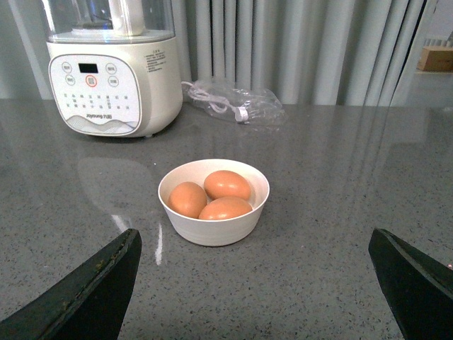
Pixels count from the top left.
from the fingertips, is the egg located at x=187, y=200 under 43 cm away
Yes
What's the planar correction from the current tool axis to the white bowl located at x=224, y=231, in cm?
left 1.1, then down 11.6
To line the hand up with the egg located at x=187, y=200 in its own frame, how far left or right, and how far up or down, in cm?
left 5.0, then down 10.2
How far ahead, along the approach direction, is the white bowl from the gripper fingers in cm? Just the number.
13.2
